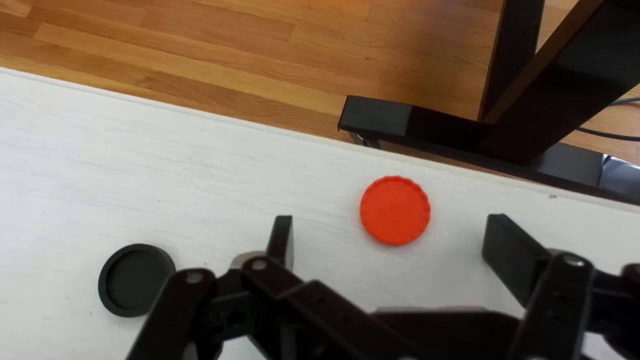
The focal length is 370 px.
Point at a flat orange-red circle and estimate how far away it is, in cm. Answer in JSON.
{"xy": [394, 210], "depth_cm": 16.6}
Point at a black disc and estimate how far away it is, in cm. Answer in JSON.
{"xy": [135, 280], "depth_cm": 16.0}
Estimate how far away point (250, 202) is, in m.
0.17
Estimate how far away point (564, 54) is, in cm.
42.2
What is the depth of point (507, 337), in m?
0.09
